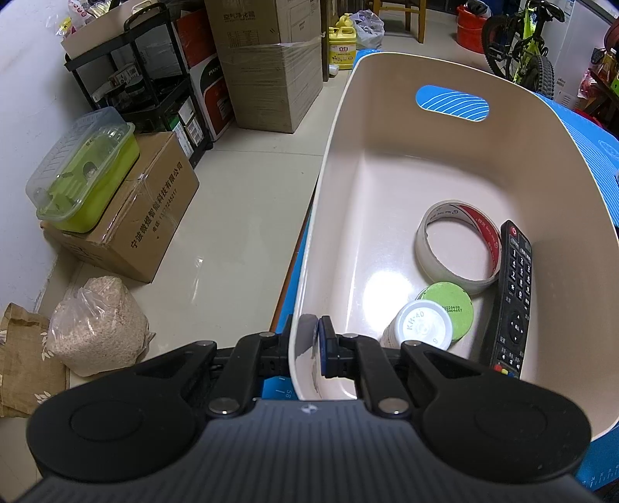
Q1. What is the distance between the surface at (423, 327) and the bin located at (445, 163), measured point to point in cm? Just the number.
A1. 21.9

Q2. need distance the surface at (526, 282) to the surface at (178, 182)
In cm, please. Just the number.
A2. 87.7

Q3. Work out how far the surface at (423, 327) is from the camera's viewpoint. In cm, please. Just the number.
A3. 15.5

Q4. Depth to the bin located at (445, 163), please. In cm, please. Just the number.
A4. 29.2

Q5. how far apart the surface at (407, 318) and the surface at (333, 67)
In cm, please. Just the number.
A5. 140.9

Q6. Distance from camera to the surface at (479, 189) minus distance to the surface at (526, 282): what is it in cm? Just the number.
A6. 8.3

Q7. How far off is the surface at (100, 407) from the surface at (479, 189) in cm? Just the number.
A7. 34.9

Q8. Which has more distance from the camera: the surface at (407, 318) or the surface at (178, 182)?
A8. surface at (178, 182)

